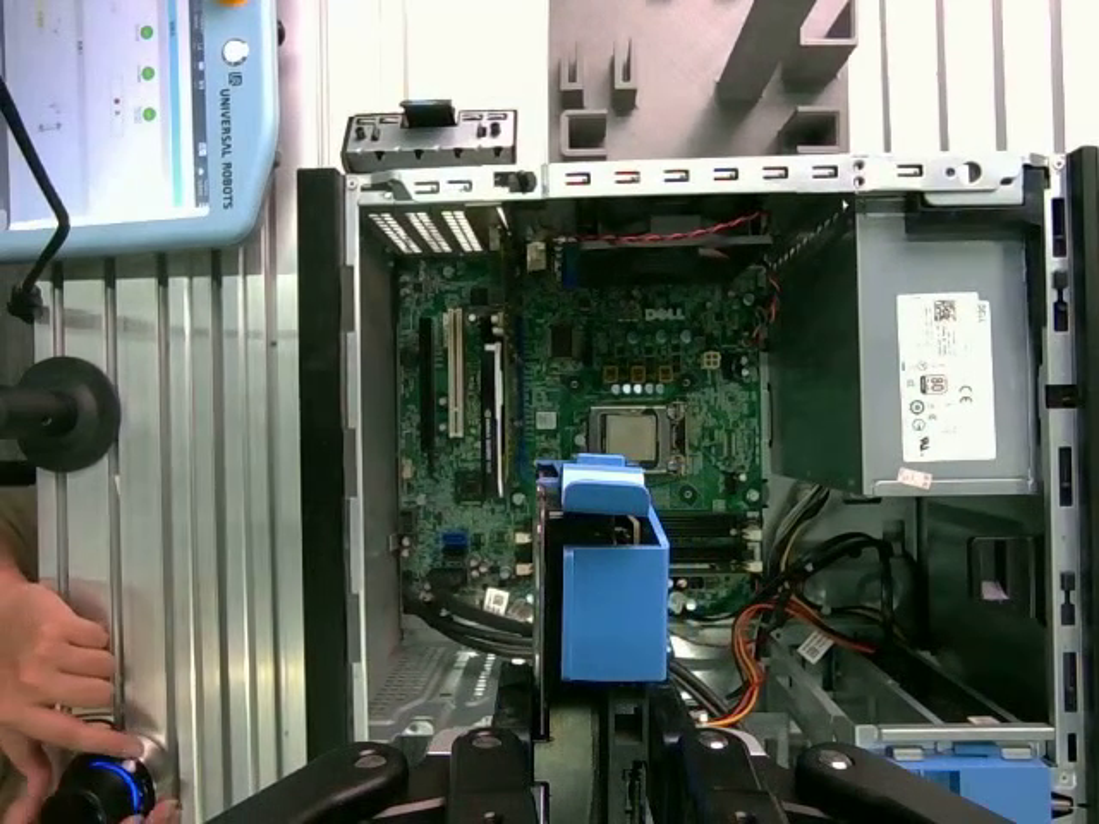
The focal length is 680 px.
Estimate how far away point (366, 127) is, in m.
0.35
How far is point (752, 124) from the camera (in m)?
0.47
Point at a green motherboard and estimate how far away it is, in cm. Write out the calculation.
Location: (558, 368)
Edges: (400, 436), (759, 436)
Size in the image = 759 - 400 = 359 px
Real size ≈ 24.1 cm
Depth = focal length · real size / size in the image = 680 · 24.1 / 359 = 45.6 cm
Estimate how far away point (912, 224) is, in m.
0.31
